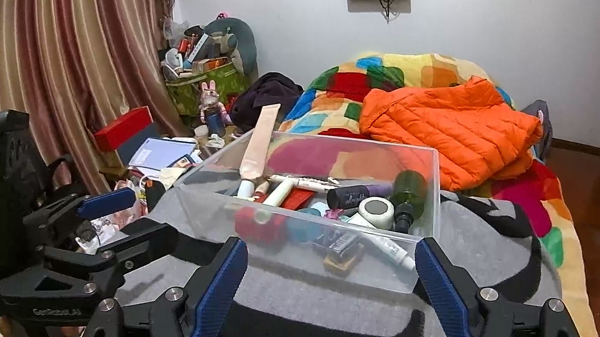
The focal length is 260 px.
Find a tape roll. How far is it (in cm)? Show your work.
Pixel: (375, 210)
Endpoints: (358, 210), (393, 214)
Size in pixels = sqrt((393 - 358)**2 + (214 - 210)**2) = 35 px
Real size ~ 3.7 cm
Distance = focal length * real size / size in pixels = 260 * 3.7 / 35 = 27.5 cm
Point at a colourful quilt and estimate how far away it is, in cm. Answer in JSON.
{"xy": [328, 108], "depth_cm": 82.2}
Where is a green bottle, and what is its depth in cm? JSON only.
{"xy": [409, 187], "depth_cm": 28.2}
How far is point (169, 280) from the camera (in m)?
0.22
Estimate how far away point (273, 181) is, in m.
0.35
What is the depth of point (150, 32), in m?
1.43
